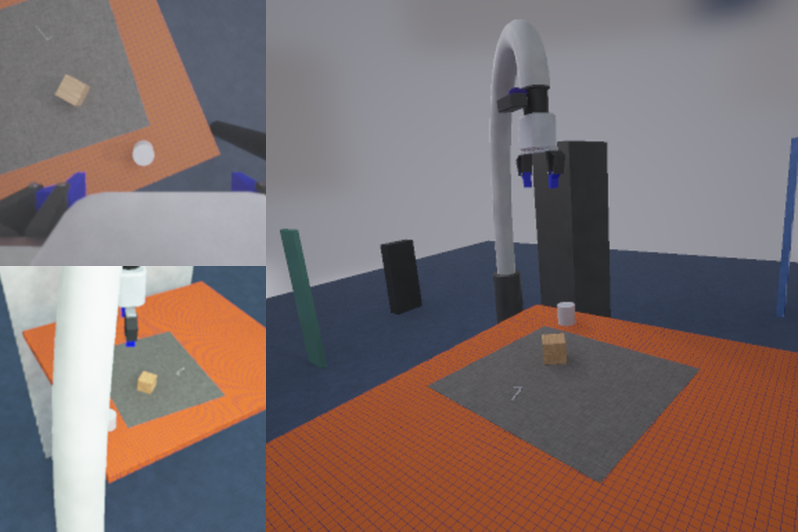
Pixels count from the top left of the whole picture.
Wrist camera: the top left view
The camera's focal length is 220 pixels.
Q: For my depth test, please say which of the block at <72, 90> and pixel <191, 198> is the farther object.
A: the block at <72, 90>
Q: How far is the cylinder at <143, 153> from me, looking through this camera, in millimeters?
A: 409 millimeters
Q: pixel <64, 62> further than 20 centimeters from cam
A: yes
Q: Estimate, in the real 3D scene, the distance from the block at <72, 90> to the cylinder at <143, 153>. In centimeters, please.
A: 17.0 centimeters
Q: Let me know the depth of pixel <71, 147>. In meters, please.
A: 0.454 meters
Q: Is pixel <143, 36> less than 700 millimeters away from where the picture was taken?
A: yes
